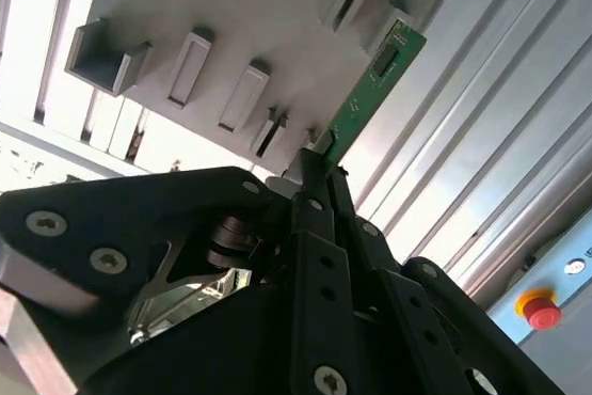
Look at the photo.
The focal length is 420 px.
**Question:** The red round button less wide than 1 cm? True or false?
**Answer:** False.

